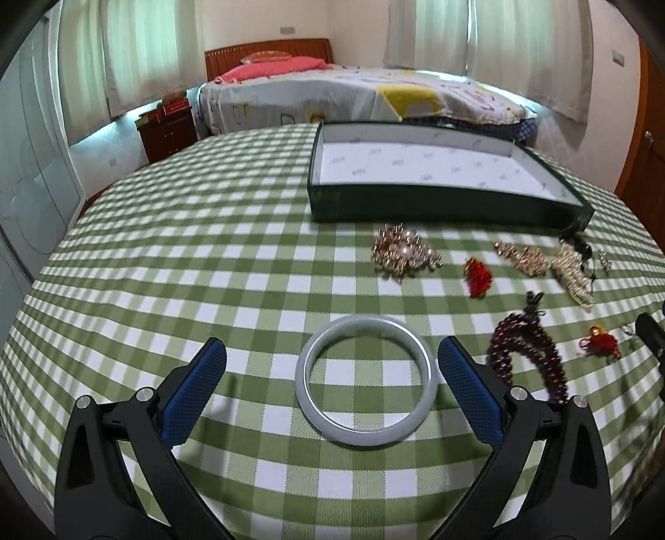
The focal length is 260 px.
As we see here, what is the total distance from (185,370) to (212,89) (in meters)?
2.013

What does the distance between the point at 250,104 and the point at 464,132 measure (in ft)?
3.246

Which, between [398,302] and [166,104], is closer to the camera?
[398,302]

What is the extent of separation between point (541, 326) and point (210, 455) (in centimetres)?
19.8

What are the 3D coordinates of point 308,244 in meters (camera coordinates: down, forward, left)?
(-0.018, 0.192, 0.018)

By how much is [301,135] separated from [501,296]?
38.1 cm

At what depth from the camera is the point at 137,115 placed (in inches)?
54.77

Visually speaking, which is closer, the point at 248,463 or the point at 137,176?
the point at 248,463

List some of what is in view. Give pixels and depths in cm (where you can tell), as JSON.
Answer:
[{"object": "pale jade bangle", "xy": [365, 380]}, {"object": "table", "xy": [166, 258], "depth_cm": 18.9}, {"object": "dark bead bracelet", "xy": [525, 353]}, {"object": "empty green tray", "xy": [440, 204], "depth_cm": 19.4}]

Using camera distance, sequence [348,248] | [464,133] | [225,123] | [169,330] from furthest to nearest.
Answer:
[225,123]
[464,133]
[348,248]
[169,330]

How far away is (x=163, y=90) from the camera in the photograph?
1.396 metres

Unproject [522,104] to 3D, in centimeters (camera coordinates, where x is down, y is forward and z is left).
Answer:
(-104.7, 103.8, -121.5)

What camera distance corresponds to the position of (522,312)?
0.137m

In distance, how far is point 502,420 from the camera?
0.056 meters

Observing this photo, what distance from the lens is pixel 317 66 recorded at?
1.693 m

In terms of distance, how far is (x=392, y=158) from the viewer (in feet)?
0.987

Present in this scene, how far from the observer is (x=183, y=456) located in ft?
0.280

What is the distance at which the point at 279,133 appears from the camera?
0.402m
